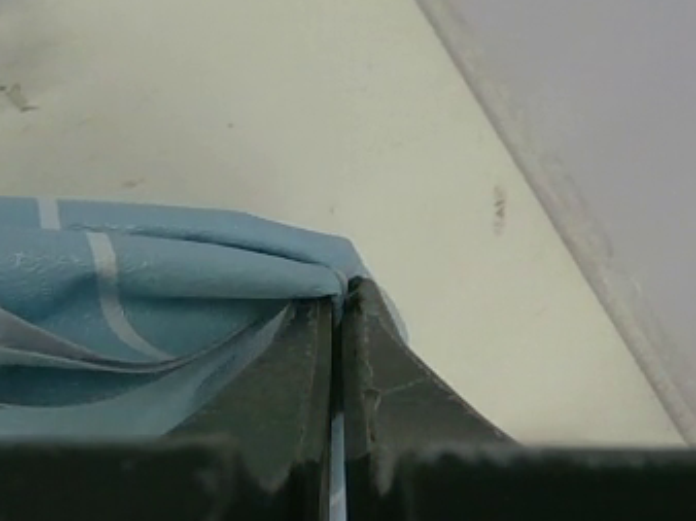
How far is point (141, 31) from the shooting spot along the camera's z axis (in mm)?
411

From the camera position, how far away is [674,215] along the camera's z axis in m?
0.476

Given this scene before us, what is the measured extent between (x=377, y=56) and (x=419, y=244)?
0.120 metres

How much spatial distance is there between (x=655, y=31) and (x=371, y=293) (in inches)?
14.02

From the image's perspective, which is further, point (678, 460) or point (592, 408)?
point (592, 408)

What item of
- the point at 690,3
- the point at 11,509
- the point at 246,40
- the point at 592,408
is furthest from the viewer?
the point at 592,408

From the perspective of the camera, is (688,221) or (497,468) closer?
(497,468)

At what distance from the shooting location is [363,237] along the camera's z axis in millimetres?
454

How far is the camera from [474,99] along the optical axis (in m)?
0.525

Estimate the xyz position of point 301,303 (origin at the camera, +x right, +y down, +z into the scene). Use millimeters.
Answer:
(-7, 7, 129)

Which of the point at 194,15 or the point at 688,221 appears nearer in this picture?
the point at 194,15

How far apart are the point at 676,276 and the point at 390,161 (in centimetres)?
19.2

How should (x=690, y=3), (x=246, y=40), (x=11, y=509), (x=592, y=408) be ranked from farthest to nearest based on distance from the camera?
(x=592, y=408) > (x=246, y=40) > (x=690, y=3) > (x=11, y=509)

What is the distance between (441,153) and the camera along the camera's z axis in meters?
0.499

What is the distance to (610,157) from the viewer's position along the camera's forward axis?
48.6 centimetres

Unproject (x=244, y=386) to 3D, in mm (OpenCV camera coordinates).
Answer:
(-12, 15, 95)

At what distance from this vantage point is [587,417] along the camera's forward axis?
50.9 cm

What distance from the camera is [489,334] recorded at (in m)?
0.484

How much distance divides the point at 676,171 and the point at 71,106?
1.094ft

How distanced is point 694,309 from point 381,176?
0.213 meters

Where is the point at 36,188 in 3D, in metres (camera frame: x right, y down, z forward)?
(-0.143, -0.033, 0.365)

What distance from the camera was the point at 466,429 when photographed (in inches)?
3.22

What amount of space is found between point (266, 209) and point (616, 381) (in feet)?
0.867
